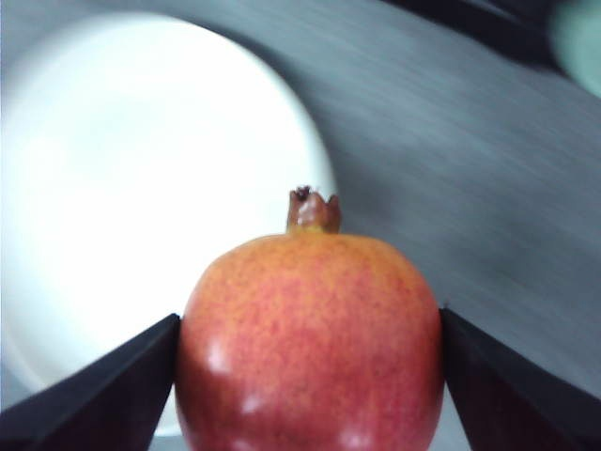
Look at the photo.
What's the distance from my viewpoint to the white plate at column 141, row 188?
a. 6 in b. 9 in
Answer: b
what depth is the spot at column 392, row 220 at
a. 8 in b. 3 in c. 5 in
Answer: a
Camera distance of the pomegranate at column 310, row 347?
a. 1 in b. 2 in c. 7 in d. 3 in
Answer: d
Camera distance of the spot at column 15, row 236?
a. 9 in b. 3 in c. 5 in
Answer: a
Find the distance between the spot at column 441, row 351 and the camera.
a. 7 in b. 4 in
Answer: b
